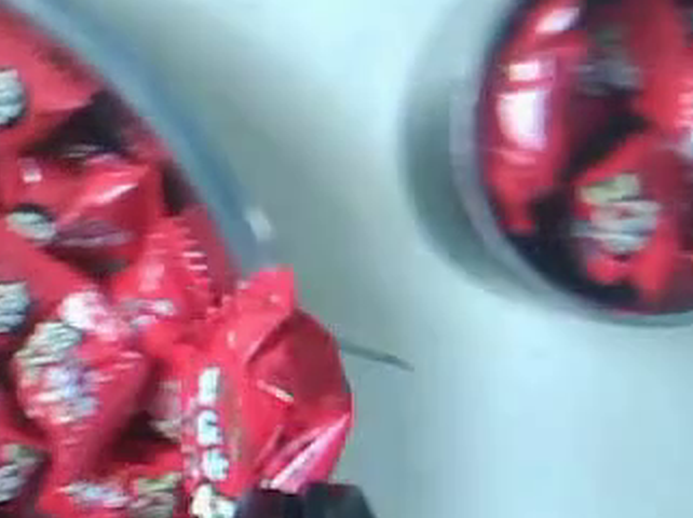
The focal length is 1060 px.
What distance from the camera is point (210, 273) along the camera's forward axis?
0.220 meters

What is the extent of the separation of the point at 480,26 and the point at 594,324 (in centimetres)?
9.8

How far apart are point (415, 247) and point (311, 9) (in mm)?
58

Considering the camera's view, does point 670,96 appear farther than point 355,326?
No

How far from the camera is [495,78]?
0.165 m

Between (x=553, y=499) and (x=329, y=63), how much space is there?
0.112 m

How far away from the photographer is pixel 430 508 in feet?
0.809

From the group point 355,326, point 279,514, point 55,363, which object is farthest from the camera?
point 355,326

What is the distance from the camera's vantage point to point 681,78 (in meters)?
0.175

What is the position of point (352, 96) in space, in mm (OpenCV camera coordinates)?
(1, -36, 238)

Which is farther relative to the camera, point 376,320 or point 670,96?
point 376,320

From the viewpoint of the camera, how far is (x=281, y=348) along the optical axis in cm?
13.5

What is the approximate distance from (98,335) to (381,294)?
0.064 meters

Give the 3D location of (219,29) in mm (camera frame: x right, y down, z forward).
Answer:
(-28, -51, 235)

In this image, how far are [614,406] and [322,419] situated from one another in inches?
5.25

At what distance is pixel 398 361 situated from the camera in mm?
243

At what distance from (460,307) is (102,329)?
0.080m

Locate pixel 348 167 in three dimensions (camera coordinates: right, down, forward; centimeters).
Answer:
(0.0, -2.1, 23.9)

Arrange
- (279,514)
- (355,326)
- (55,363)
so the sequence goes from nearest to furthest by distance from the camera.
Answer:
(279,514) → (55,363) → (355,326)

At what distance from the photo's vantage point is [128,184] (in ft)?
0.712

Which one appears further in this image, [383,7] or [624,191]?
[383,7]

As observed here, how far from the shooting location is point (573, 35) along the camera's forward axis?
0.541 ft

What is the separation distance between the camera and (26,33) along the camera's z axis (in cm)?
20.4
